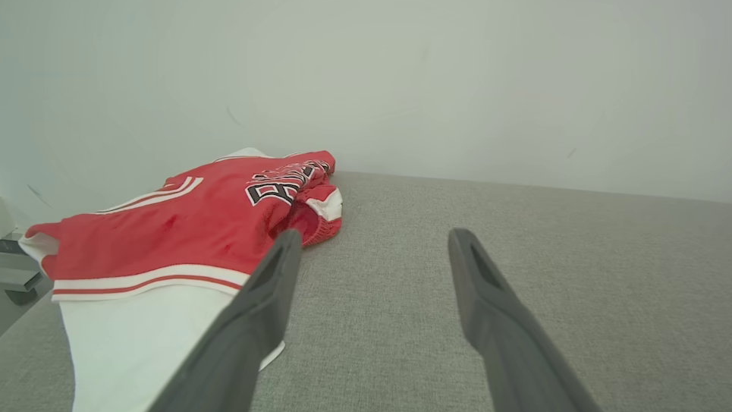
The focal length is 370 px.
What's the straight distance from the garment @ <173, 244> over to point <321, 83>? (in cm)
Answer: 40.3
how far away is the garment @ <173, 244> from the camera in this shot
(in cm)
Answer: 30.5
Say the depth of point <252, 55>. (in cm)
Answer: 61.0
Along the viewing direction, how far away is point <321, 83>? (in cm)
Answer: 61.9
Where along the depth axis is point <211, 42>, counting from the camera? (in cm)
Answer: 60.7
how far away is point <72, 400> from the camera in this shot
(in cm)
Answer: 22.6
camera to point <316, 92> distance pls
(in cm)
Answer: 62.6
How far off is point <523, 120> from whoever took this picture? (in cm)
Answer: 61.4
